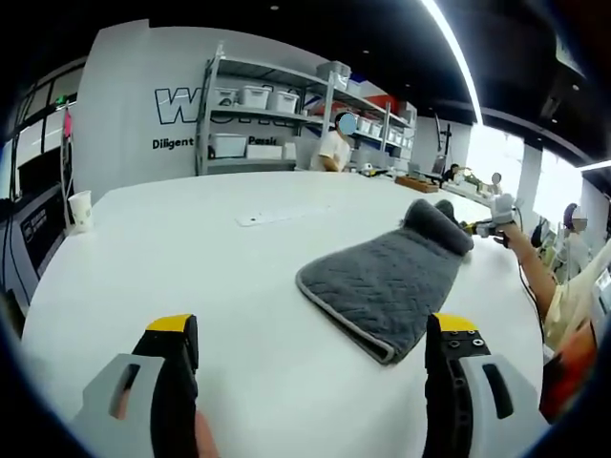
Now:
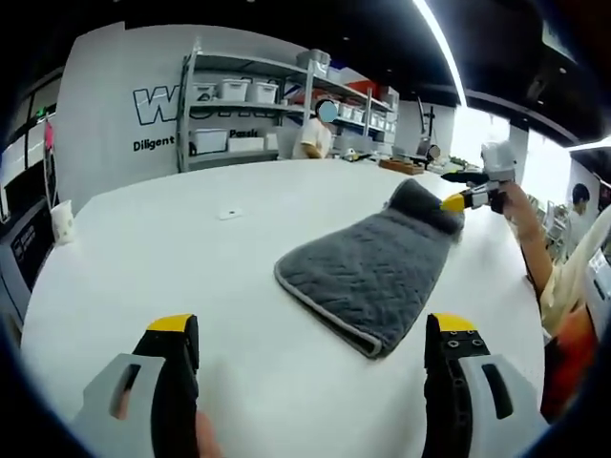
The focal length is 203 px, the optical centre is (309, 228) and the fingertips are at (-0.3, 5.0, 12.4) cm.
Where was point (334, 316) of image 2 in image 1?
[352, 324]
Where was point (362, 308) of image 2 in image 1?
[377, 317]
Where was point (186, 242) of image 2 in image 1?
[208, 245]
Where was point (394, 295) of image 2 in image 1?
[407, 308]
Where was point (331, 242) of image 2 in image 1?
[350, 256]
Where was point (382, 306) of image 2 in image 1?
[395, 317]
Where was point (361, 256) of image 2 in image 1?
[377, 270]
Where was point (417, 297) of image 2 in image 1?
[428, 311]
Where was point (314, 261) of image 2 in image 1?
[334, 273]
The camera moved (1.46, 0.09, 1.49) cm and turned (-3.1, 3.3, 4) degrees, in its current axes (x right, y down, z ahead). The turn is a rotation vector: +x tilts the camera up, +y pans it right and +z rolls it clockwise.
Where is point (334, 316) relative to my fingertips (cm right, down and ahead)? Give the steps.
Match in image 1: (352, 324)
Lens distortion: too large to triangulate
Depth by eye ≈ 16.9 cm
Right of the camera ≈ 2.3 cm
Down from the camera ≈ 7.9 cm
From the fingertips = (right, down, depth) - fingertips = (2.3, 7.9, 16.9) - (-0.3, 5.0, 12.4) = (2.6, 2.9, 4.5) cm
Would closing now pinch that exact spot? no
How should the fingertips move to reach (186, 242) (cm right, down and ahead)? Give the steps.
Match in image 1: (208, 245)
Lens distortion: too large to triangulate
Depth by eye ≈ 27.5 cm
Right of the camera ≈ -19.2 cm
Down from the camera ≈ 2.2 cm
From the fingertips = (right, down, depth) - fingertips = (-19.2, 2.2, 27.5) - (-0.3, 5.0, 12.4) = (-18.9, -2.8, 15.1) cm
Would closing now pinch that exact spot? no
